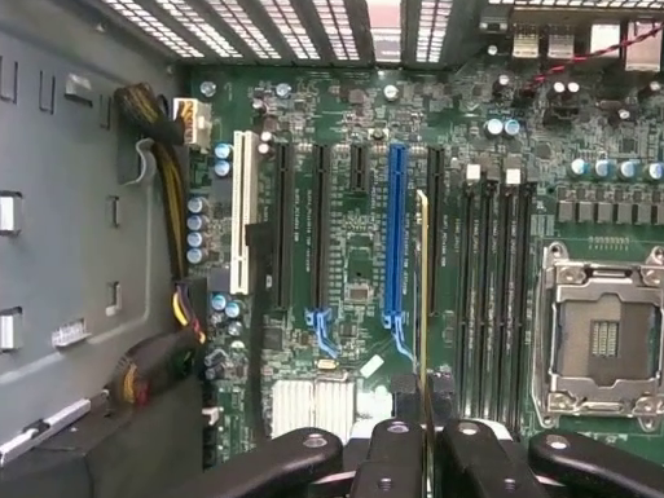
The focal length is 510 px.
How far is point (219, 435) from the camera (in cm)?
29.0
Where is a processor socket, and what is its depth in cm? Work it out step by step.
Location: (605, 314)
Endpoints: (602, 415), (608, 261)
Apparent size = sqrt((608 - 602)^2 + (415 - 261)^2) = 154 px
Actual size: about 8.5 cm
Distance from the camera = focal length * actual size / apparent size = 510 * 8.5 / 154 = 28.1 cm
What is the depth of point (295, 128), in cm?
28.2
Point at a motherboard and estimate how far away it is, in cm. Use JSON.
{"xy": [496, 232], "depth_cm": 28.0}
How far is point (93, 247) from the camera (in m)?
0.213
